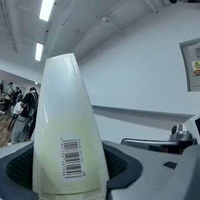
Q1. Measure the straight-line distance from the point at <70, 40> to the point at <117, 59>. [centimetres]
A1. My estimate is 182 centimeters.

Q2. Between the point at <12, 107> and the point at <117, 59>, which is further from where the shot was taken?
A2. Farther: the point at <12, 107>

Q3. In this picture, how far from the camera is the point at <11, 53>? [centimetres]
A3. 250 centimeters.

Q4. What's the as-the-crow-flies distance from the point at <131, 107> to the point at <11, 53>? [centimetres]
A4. I get 535 centimeters.

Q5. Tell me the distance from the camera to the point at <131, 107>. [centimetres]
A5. Looks like 114 centimeters.

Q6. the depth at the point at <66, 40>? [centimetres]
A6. The depth is 234 centimeters.

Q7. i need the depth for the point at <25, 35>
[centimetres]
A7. 192 centimeters.

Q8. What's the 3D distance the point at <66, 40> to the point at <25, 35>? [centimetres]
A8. About 164 centimeters apart.

